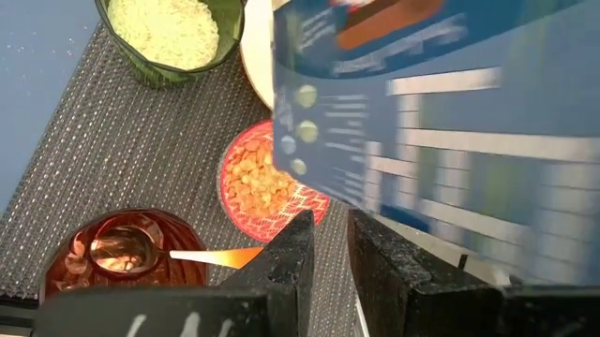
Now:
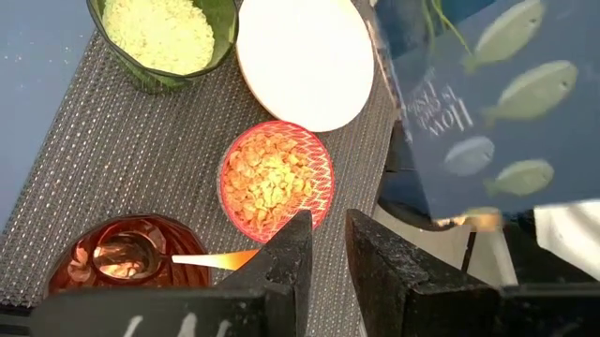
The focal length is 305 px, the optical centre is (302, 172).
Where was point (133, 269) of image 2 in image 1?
[130, 263]
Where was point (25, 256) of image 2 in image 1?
[22, 247]
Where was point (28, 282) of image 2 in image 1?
[24, 273]
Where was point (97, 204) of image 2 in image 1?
[95, 197]
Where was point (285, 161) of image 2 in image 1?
hidden
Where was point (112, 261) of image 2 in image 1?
[109, 254]
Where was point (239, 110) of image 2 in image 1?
[241, 108]
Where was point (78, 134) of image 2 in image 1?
[79, 126]
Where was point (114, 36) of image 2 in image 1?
[119, 29]
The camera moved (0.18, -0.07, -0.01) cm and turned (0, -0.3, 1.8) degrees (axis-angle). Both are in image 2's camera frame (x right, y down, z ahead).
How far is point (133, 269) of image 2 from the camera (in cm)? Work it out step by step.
In image 1: (130, 263)
Lens distortion: small
Without the rotation = (130, 263) rotated by (0, 0.3, -1.8) degrees = (135, 268)
Disparity in x = 135 − 133 = 2 px, too small to triangulate
Depth by eye ≈ 23.9 cm
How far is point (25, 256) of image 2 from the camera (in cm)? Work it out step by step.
In image 1: (22, 247)
Lens distortion: small
Without the rotation = (22, 247) rotated by (0, 0.3, -1.8) degrees = (27, 255)
Disparity in x = 27 − 25 = 2 px, too small to triangulate
Depth by eye ≈ 23.4 cm
